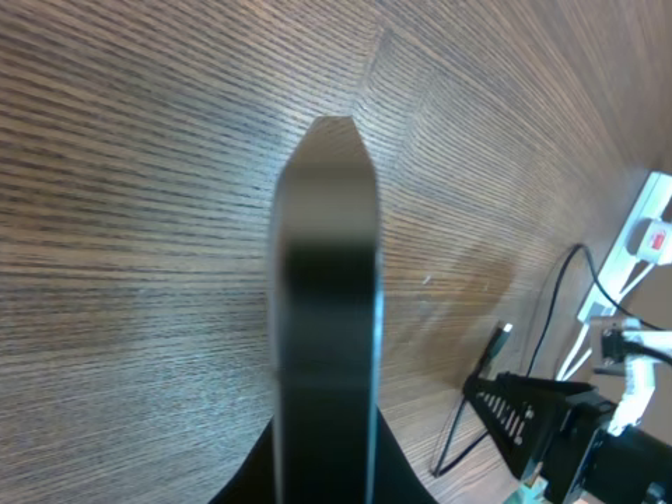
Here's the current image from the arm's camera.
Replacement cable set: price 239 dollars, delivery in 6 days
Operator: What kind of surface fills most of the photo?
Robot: A brown wood-grain surface
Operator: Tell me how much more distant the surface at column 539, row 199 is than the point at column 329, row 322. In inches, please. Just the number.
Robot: 10.7
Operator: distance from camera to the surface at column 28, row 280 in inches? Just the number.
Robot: 4.3
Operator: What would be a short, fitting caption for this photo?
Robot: Robot gripper above a tabletop
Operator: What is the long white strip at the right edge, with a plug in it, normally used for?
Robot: It is used to supply electricity to several plugged-in devices.
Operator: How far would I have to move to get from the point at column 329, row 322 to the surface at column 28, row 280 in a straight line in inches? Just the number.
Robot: 3.7
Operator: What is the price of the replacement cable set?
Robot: 239 dollars
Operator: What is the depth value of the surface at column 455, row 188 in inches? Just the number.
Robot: 9.3
